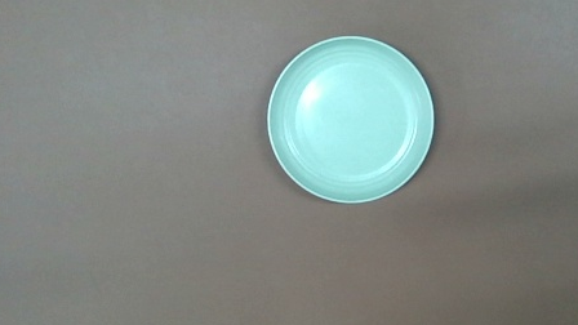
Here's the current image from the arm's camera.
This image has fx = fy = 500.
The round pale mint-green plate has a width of 19.8 cm.
